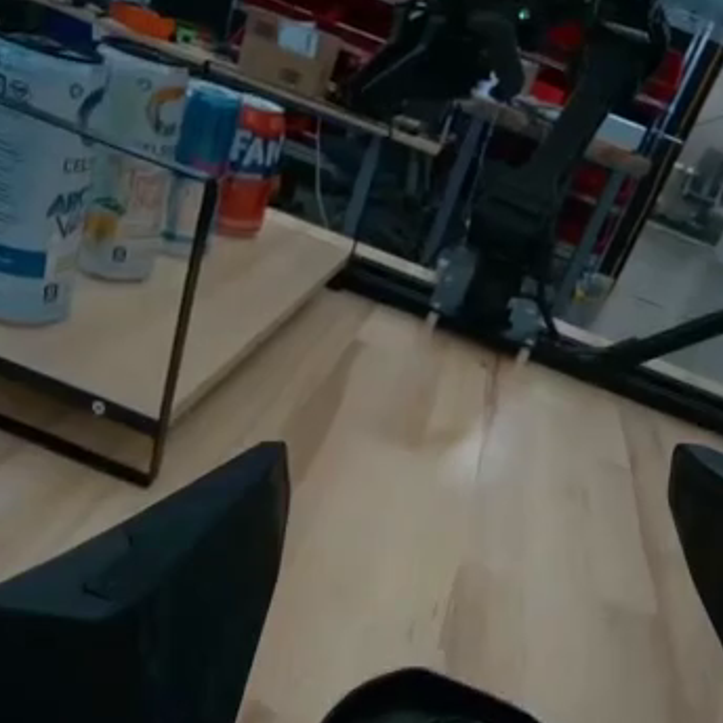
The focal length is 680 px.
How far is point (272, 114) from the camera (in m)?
0.605
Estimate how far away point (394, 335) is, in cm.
68.7
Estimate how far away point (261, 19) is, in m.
2.829
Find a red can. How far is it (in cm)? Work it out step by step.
Pixel: (257, 143)
Edge pixels: (237, 235), (269, 102)
Size in the image = sqrt((269 - 237)**2 + (235 - 102)**2) = 137 px
Actual size ~ 12.4 cm
Distance = focal length * actual size / size in the image = 680 * 12.4 / 137 = 61.5 cm
